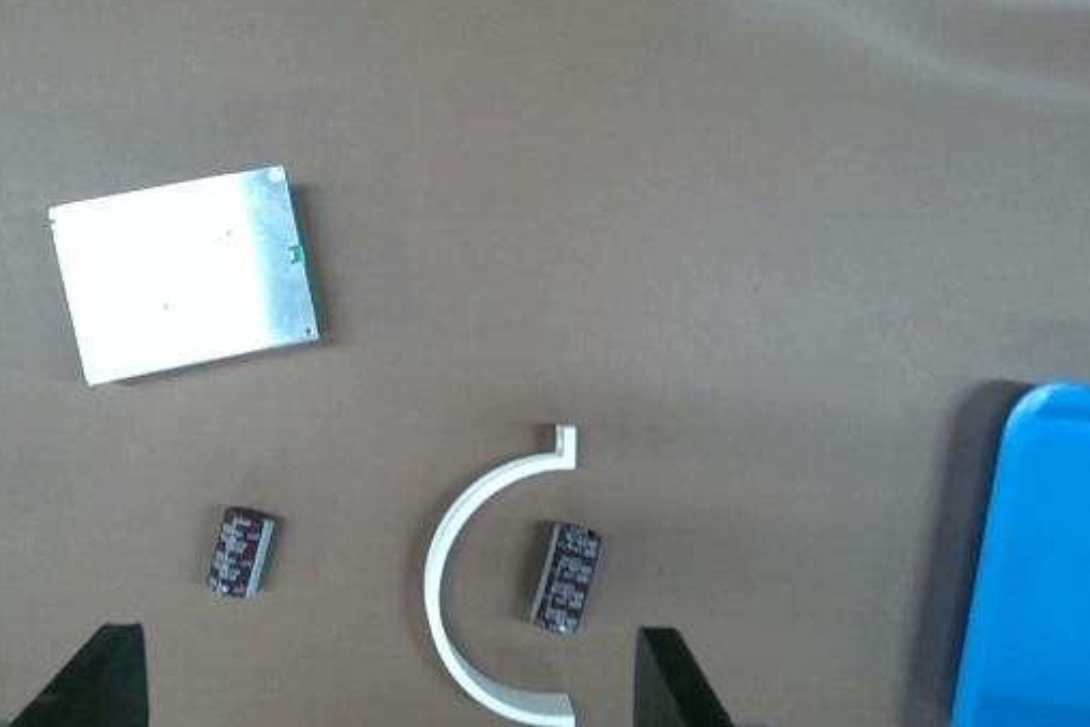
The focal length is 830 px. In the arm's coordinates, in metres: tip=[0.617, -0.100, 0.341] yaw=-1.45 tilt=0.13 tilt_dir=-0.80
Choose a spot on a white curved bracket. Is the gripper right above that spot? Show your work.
White curved bracket: pixel (528, 708)
Where the gripper would land: (369, 455)
Gap right in the picture ≈ 0.094 m
Gap up in the picture ≈ -0.155 m
Picture right, in the arm's axes = (cos(yaw), sin(yaw)) = (cos(-1.45), sin(-1.45)) = (0.121, -0.993)
Picture up, in the arm's axes = (-sin(yaw), cos(yaw)) = (0.993, 0.121)
Move = gap right × picture right + gap up × picture up = 0.094 × (0.121, -0.993) + (-0.155) × (0.993, 0.121) = (-0.143, -0.112) m
Goal = tip + move = (0.617, -0.100) + (-0.143, -0.112) = (0.474, -0.212) m
Length of the move = √((-0.143)² + (-0.112)²) = 0.182 m
Lined up (within 0.02 m)? 0.182 ≥ 0.02, so no
